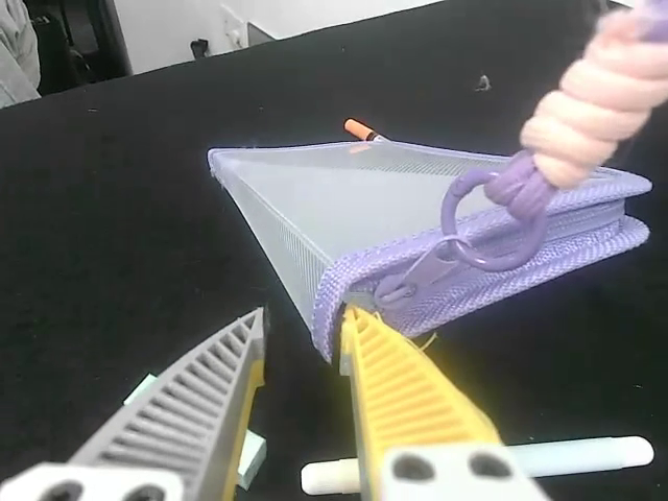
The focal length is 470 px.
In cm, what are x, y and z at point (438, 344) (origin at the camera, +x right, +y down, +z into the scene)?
(5.9, 5.1, 24.1)

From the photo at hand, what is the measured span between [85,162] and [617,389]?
0.372 meters

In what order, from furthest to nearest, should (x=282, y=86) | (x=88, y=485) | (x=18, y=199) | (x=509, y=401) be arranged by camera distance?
1. (x=282, y=86)
2. (x=18, y=199)
3. (x=509, y=401)
4. (x=88, y=485)

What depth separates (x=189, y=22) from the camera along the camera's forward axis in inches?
50.70

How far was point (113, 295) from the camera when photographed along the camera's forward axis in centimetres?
26.8

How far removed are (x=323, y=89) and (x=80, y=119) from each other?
21.4cm

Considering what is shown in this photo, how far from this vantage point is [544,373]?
0.750ft

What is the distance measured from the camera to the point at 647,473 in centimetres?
19.3

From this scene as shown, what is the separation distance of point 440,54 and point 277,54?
0.554ft

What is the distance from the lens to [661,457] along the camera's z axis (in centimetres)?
19.8

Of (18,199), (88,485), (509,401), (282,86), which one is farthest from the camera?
(282,86)

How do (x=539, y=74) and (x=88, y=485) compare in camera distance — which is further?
(x=539, y=74)

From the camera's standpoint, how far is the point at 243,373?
102mm

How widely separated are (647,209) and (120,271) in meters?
0.334

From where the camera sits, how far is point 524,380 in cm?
22.6

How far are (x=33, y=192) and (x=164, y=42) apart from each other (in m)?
1.104

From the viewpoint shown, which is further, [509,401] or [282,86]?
[282,86]

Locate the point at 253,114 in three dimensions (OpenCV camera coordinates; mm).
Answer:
(-61, -113, 410)

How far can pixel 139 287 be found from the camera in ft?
0.893

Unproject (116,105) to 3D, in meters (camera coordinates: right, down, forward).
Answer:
(-0.185, -0.124, 0.426)

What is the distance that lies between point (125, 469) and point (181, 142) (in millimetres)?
343

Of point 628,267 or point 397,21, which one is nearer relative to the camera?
point 628,267

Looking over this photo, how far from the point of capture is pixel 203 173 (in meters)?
0.349
